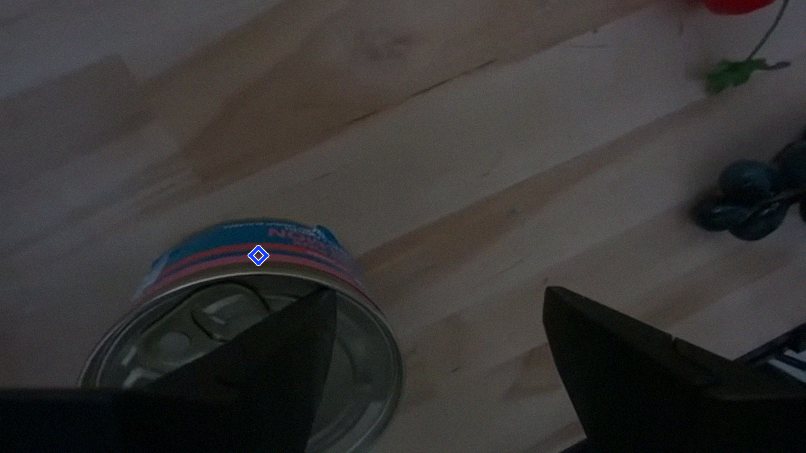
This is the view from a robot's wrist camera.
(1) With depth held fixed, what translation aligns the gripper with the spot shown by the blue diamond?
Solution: left: 49 mm and up: 12 mm
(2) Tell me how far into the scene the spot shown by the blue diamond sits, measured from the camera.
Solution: about 109 mm
